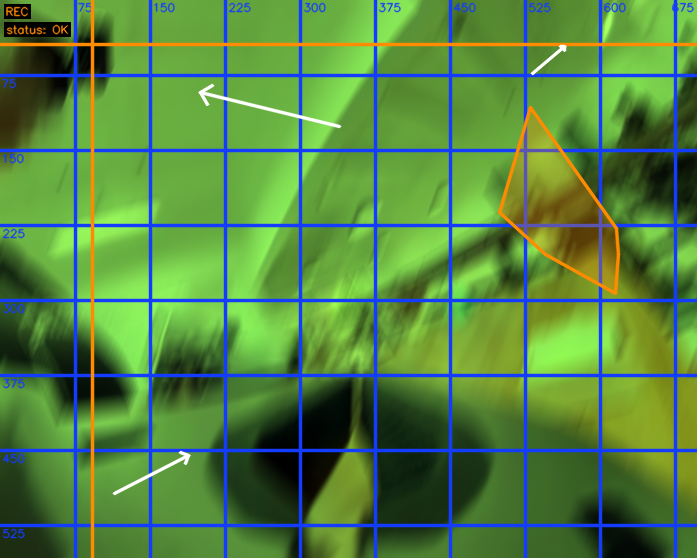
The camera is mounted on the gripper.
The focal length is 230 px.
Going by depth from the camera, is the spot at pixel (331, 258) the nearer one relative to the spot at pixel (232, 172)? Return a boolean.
False
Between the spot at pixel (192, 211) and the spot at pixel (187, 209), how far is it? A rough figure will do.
0.1 meters
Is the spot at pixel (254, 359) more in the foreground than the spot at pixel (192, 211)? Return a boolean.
True
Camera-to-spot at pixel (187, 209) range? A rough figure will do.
3.9 meters
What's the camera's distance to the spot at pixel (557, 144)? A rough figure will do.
5.2 meters
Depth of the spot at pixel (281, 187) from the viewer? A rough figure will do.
2.7 meters
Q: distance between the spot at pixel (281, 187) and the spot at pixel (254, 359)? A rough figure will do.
2.9 meters
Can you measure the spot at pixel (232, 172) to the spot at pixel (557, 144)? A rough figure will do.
9.5 meters
